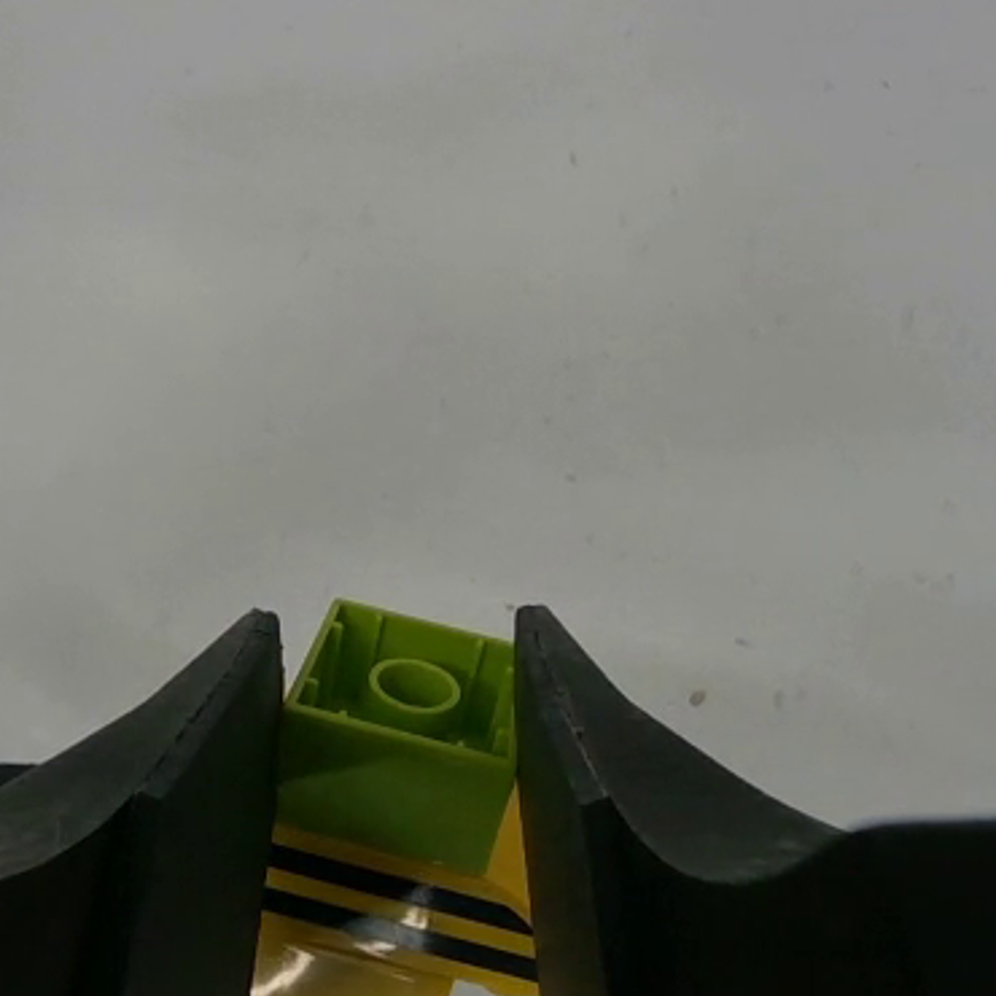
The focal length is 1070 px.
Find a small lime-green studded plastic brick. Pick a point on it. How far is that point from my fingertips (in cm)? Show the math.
Where the fingertips would meet: pixel (401, 632), depth ≈ 14.9 cm
Small lime-green studded plastic brick: pixel (399, 736), depth ≈ 13.9 cm
Forward = object depth - fingertip depth = 13.9 - 14.9 = -1.0 cm
Right of the fingertips ≈ 0.0 cm
Down from the fingertips ≈ 1.2 cm
Distance = sqrt(forward^2 + right^2 + down^2) = sqrt((-1.0)^2 + 0.0^2 + 1.2^2) = 1.6 cm
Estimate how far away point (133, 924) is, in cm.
7.3
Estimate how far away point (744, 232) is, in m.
0.306
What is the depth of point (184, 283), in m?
0.462
